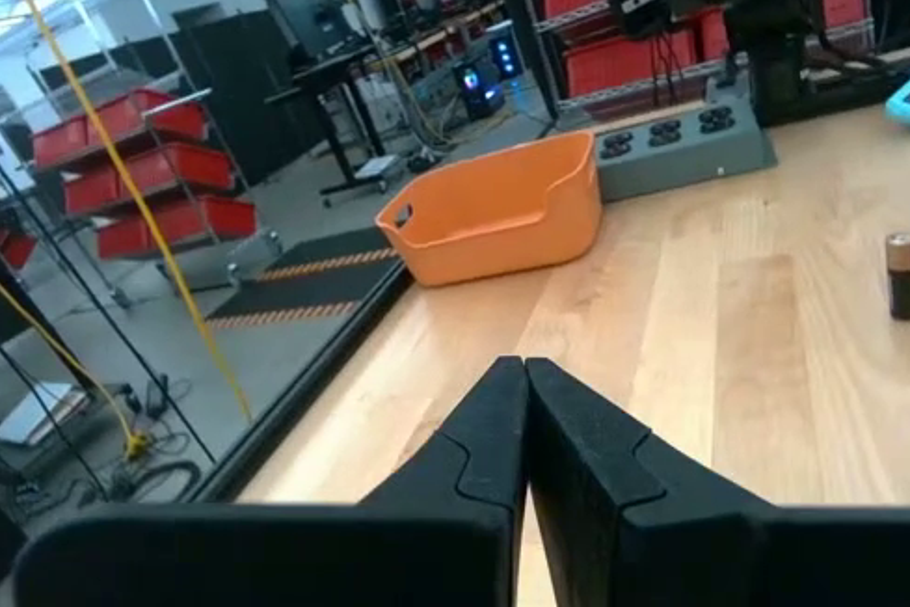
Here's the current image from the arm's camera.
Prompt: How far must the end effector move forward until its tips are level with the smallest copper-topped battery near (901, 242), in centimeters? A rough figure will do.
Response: That'd be 20 centimeters.

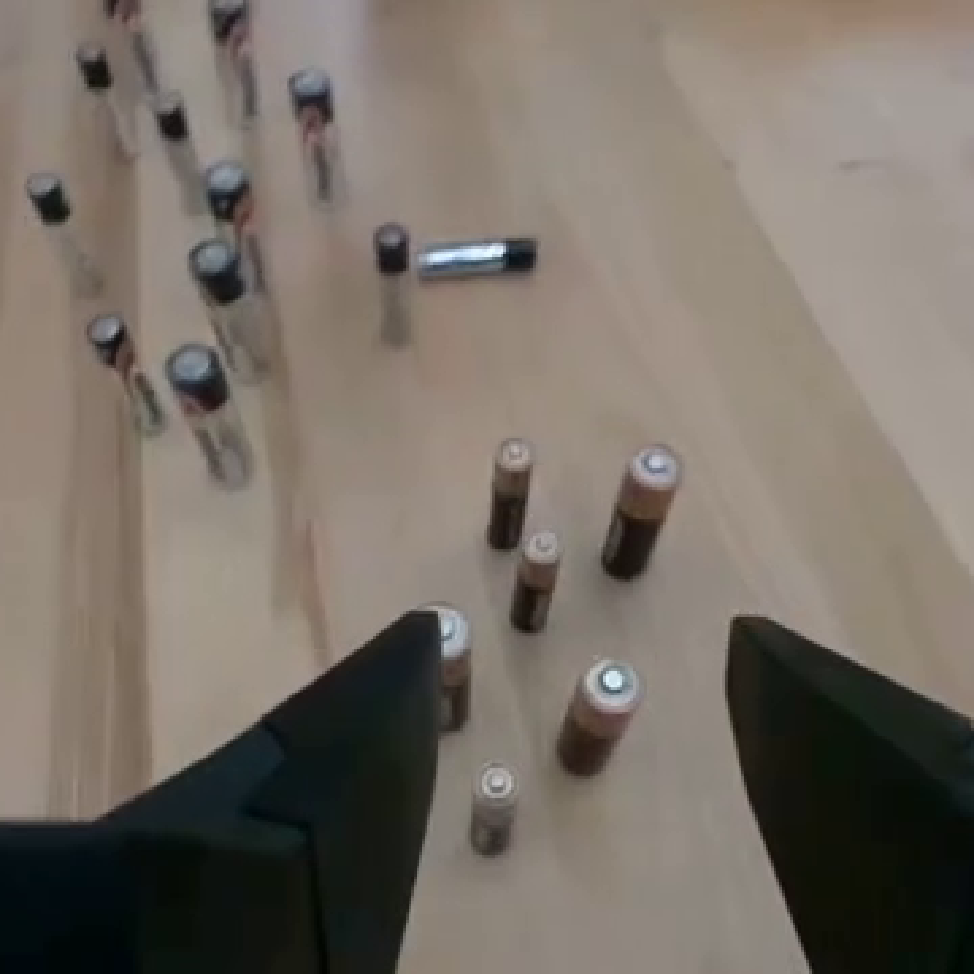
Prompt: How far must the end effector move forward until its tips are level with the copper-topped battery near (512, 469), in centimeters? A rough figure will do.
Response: That'd be 11 centimeters.

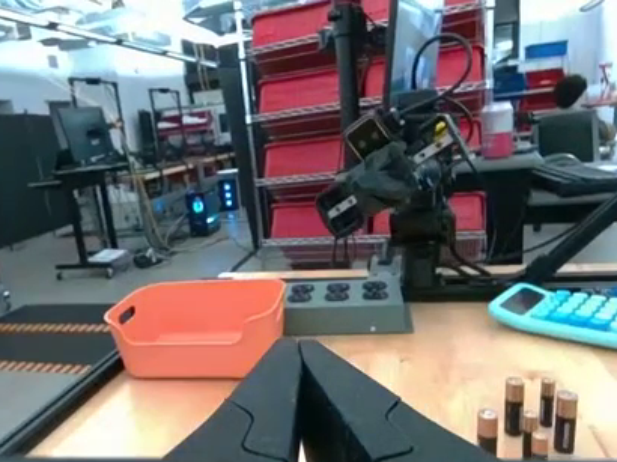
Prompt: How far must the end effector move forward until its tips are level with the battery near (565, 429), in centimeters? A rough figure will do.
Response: That'd be 21 centimeters.

